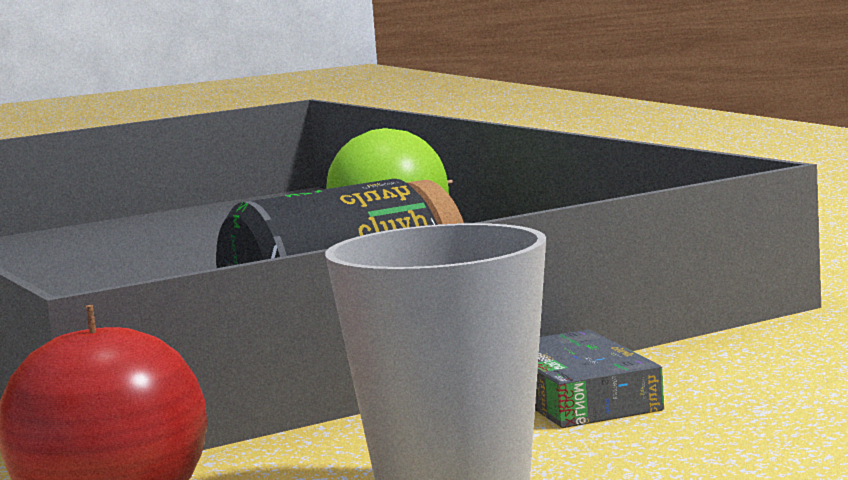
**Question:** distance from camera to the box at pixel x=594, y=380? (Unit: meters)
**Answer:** 0.69m.

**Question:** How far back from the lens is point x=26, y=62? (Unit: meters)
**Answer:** 2.40m.

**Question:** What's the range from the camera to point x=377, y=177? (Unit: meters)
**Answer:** 1.02m.

